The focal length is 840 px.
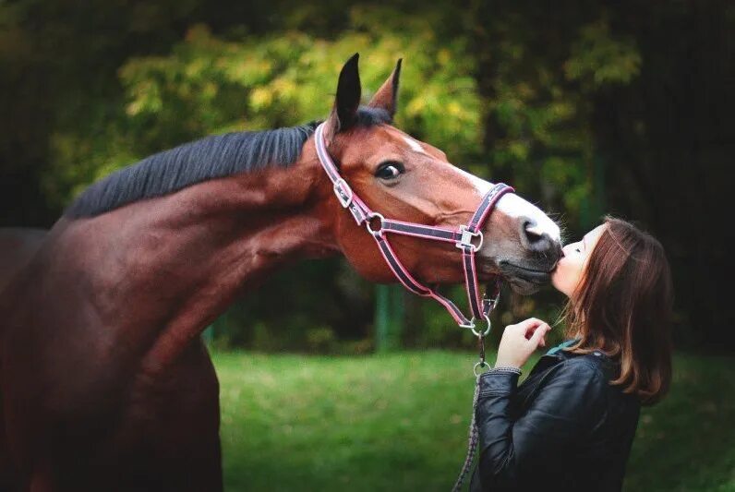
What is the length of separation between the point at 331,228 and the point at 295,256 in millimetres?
157

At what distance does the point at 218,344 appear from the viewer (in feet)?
38.0

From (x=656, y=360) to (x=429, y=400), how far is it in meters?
5.13

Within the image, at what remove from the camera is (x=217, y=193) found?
9.39 ft

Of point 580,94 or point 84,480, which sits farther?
point 580,94

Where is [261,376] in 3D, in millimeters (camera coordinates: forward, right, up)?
(8883, -1117, -1376)

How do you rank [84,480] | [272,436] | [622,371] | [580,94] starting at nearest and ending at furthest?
1. [622,371]
2. [84,480]
3. [272,436]
4. [580,94]

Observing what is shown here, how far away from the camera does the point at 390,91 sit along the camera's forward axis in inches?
126

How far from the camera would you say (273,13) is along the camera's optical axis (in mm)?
8141

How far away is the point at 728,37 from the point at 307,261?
6185 mm

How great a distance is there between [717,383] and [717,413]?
73 cm

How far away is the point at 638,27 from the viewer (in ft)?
23.7

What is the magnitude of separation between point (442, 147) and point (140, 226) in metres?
5.85

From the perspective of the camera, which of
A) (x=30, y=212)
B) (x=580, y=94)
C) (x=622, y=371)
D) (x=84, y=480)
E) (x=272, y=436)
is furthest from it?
(x=30, y=212)

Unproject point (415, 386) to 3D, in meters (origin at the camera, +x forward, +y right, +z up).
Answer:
(7.75, 0.44, -1.29)

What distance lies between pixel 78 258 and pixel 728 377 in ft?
19.0

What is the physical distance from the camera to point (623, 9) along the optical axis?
22.7 ft

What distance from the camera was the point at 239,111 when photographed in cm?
832

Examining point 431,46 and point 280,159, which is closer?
point 280,159

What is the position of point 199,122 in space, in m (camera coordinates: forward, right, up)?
(8.59, -1.71, 1.26)

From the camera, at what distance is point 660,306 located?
90.7 inches

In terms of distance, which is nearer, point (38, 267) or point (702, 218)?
point (38, 267)

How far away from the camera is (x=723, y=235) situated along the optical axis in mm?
9102
